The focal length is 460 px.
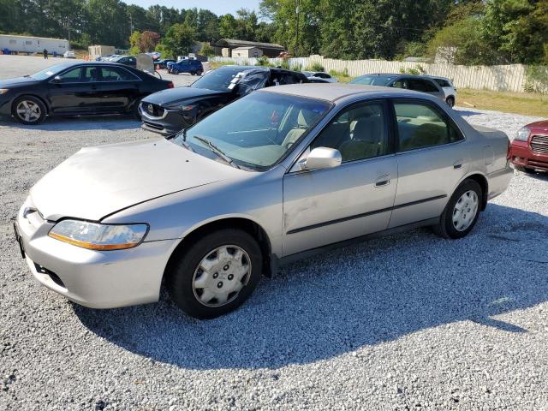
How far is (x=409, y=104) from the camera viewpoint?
4.29 m

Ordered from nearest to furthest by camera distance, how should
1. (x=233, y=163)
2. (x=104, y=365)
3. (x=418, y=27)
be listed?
(x=104, y=365), (x=233, y=163), (x=418, y=27)

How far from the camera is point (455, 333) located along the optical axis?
3180mm

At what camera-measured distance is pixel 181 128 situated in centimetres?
887

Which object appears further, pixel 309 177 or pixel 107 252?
pixel 309 177

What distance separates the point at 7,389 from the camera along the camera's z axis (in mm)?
2482

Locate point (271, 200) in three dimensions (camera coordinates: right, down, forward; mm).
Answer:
(-15, -34, 3254)

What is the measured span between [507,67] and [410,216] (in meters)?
28.4

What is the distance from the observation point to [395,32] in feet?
192

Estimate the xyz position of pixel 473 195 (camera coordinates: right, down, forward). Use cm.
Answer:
(209, -10, 478)

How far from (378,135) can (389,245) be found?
1.21m

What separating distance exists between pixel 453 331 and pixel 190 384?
1840 millimetres

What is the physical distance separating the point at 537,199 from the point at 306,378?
5.19m

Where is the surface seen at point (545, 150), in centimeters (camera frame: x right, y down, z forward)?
(432, -88, 728)

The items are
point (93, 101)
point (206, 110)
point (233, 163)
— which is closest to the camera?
point (233, 163)

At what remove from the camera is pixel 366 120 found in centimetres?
395

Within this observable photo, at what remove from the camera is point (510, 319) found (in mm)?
3389

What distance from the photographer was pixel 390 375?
2738 millimetres

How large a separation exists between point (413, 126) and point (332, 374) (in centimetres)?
252

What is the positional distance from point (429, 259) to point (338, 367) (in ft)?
6.37

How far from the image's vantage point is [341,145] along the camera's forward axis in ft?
12.2

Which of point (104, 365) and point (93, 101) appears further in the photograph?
point (93, 101)

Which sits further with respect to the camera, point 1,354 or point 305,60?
point 305,60
